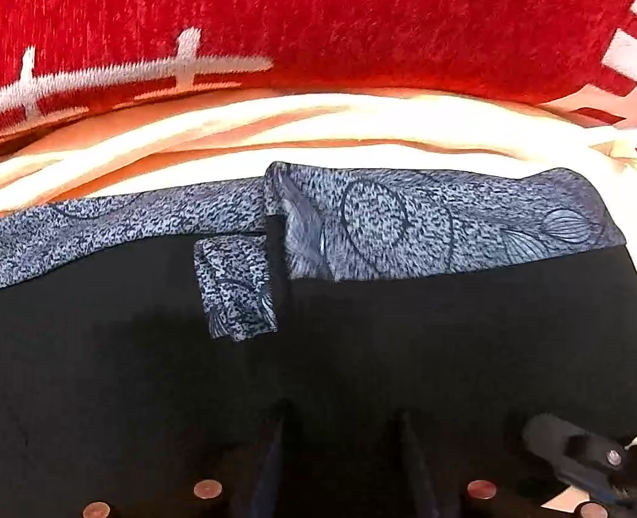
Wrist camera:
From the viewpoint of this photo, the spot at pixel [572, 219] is 19.9 cm away.
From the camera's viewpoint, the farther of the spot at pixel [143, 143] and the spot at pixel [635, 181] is the spot at pixel [635, 181].
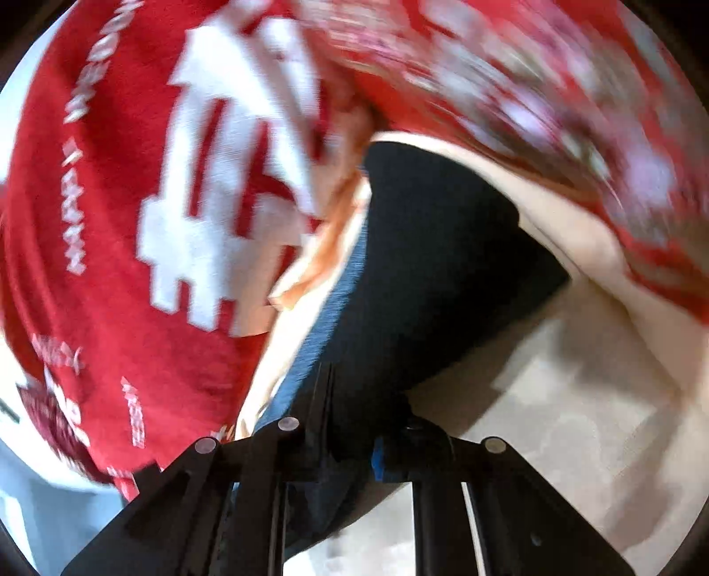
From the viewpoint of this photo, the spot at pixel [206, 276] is 23.7 cm away.
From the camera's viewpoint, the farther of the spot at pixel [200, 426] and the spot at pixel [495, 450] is the spot at pixel [200, 426].
